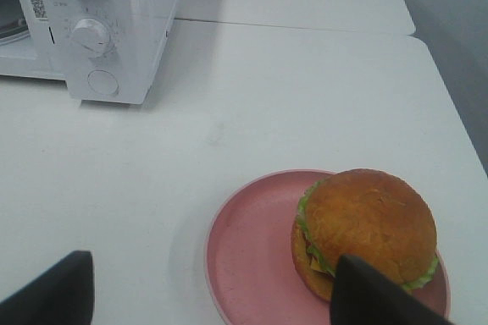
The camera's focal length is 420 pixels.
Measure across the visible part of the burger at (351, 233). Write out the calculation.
Physical size ≈ 12.5 cm
Opposite edges: (291, 239), (435, 226)
Size in the image = √((435 − 291)² + (239 − 226)²) = 145 px
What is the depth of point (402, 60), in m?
0.625
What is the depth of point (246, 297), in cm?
37.4
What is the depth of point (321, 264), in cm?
34.0
